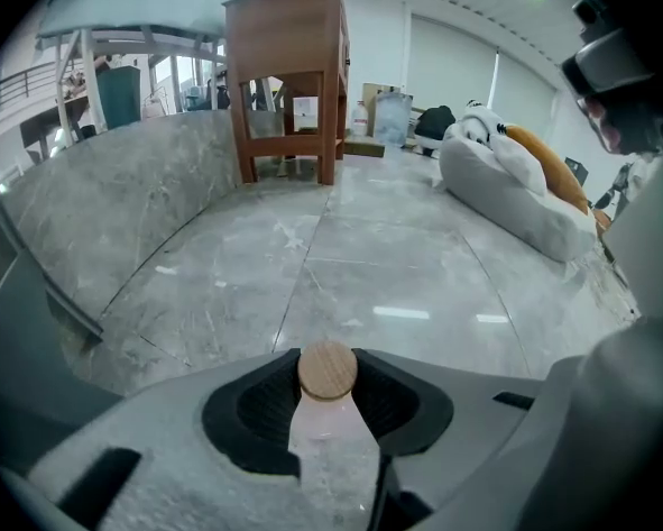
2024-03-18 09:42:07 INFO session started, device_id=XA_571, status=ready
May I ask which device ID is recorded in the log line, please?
XA_571

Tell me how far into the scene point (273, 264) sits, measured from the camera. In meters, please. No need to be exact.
around 0.30 meters

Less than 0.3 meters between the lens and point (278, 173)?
nope

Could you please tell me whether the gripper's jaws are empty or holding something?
Holding something

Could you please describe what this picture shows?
A gripper holds a round wooden piece above a shiny grey marble-look floor, with a brown wooden stool, a light-coloured table and a large plush toy in the background.

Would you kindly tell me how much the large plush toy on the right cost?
I'm sorry, but the photo doesn't show what the plush toy cost.

